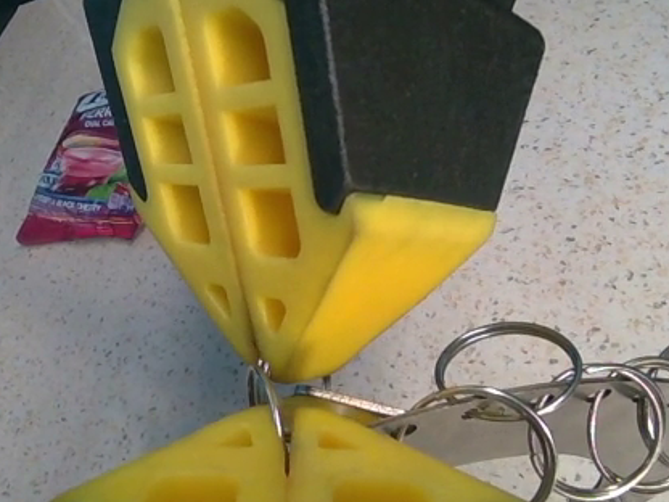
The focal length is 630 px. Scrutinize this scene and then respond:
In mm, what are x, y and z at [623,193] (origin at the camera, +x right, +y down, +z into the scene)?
(137, -28, 308)

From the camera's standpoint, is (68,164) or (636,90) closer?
(636,90)

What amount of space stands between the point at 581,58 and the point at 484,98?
30.9 centimetres

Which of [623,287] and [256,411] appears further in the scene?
[623,287]

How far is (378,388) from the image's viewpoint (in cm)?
30.1

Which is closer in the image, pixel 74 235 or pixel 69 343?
pixel 69 343

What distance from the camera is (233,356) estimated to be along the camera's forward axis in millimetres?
340

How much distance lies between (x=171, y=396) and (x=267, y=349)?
26.7 centimetres

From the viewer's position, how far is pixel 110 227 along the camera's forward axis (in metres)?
0.423

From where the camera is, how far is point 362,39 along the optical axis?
2.79 inches

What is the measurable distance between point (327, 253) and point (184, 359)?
0.292 metres

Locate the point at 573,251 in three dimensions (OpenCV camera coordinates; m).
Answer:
(0.111, 0.000, 0.302)

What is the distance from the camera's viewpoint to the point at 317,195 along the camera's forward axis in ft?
0.248

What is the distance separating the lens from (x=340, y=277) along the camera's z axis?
3.18 inches

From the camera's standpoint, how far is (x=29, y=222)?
448mm

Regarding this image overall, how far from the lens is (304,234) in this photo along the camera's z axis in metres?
0.080

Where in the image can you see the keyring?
[451, 427]

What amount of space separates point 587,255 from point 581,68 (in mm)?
123
